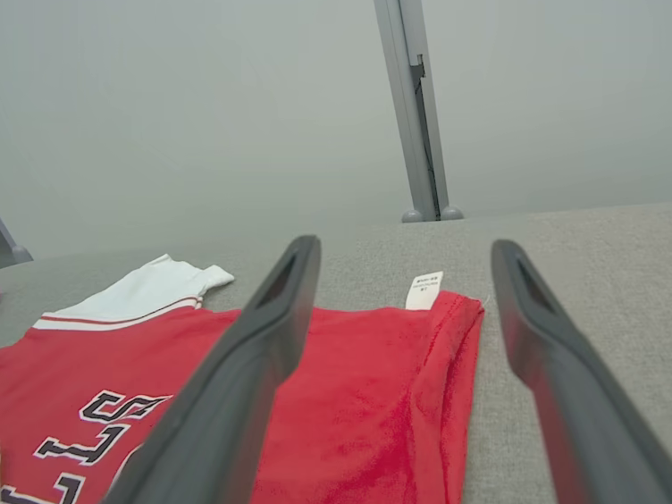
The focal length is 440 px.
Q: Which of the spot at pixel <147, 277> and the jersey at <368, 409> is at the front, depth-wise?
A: jersey at <368, 409>
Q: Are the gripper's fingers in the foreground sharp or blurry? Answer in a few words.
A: They look blurry
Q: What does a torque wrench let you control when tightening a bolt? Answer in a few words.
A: The tightening torque applied
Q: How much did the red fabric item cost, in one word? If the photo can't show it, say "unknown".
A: Unknown
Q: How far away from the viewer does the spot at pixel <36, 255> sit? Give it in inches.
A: 45.7
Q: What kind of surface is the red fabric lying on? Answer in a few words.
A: A grey, textured surface
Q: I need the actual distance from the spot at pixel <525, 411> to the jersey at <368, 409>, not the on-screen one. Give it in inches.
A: 3.4
